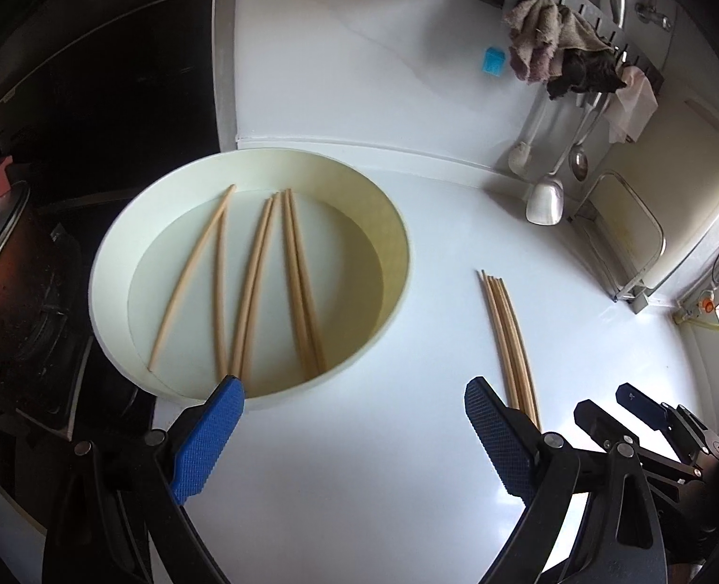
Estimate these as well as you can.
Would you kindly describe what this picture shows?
A gripper with blue and black fingers is held over a white kitchen counter with a pale round basin holding wooden chopsticks, more chopsticks lying to the right, and utensils and cloths hanging at the back.

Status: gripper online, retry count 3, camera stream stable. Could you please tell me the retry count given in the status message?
3

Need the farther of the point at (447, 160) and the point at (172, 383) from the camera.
The point at (447, 160)

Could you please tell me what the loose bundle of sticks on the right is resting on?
The white countertop

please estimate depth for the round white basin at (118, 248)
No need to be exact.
About 212 mm

